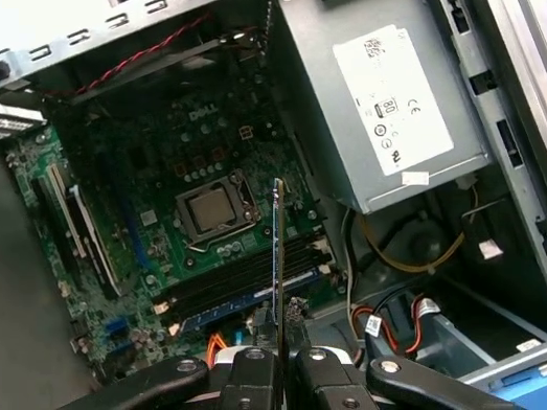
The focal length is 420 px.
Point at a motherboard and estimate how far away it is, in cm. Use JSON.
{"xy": [146, 192], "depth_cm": 37.4}
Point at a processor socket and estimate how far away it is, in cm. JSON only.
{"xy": [217, 210], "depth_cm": 36.8}
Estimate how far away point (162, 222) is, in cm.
37.3
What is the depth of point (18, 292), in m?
0.322
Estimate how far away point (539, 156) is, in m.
0.217
